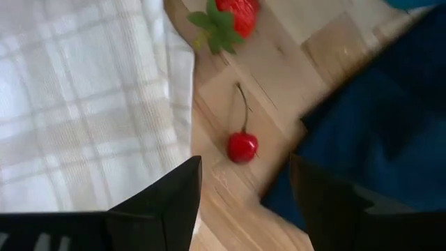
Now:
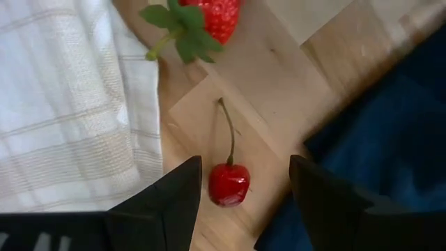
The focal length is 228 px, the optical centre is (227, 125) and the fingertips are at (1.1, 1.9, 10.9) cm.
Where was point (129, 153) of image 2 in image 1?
[170, 117]
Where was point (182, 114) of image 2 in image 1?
[207, 94]
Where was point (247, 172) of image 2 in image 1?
[256, 139]
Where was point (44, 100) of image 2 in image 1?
[115, 73]
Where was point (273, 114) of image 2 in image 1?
[278, 97]
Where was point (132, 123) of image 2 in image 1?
[171, 97]
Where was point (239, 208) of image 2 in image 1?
[247, 171]
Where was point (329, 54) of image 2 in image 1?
[320, 53]
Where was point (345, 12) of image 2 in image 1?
[334, 22]
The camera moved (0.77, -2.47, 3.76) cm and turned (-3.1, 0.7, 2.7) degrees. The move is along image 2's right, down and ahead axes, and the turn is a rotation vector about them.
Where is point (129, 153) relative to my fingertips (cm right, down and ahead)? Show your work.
Same point in image 1: (170, 117)
Lens distortion: small
Without the rotation = (170, 117) rotated by (3.1, -0.7, -2.7) degrees = (166, 107)
Disparity in y = 107 - 153 = -46 px
Pixels from centre = 107 - 125 = -18 px
Depth = (focal length · move down - pixels from centre · move ahead) / disparity = (228 · (-2.47) - (-18) · 3.76) / (-46) = (-563.16 - (-67.68)) / (-46) = -495.48 / (-46) = 10.8 cm
Right of the camera = (x - centre x) · depth / focal length = (129 - 227) · 10.8 / 228 = -4.6 cm
Down from the camera = (y - centre y) · depth / focal length = (153 - 125) · 10.8 / 228 = 1.3 cm
From the fingertips = (right, down, depth) - fingertips = (-4.6, 1.3, 10.8) - (1.1, 1.9, 10.9) = (-5.7, -0.6, -0.1) cm
Between the fingers? no
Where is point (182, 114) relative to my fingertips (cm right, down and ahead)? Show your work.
Same point in image 1: (207, 94)
Lens distortion: small
Without the rotation = (207, 94) rotated by (3.1, -0.7, -2.7) degrees = (202, 82)
Disparity in y = 82 - 114 = -32 px
Pixels from centre = 82 - 125 = -43 px
Depth = (focal length · move down - pixels from centre · move ahead) / disparity = (228 · (-2.47) - (-43) · 3.76) / (-32) = (-563.16 - (-161.68)) / (-32) = -401.48 / (-32) = 12.5 cm
Right of the camera = (x - centre x) · depth / focal length = (182 - 227) · 12.5 / 228 = -2.5 cm
Down from the camera = (y - centre y) · depth / focal length = (114 - 125) · 12.5 / 228 = -0.6 cm
From the fingertips = (right, down, depth) - fingertips = (-2.5, -0.6, 12.5) - (1.1, 1.9, 10.9) = (-3.6, -2.5, 1.6) cm
Between the fingers? no
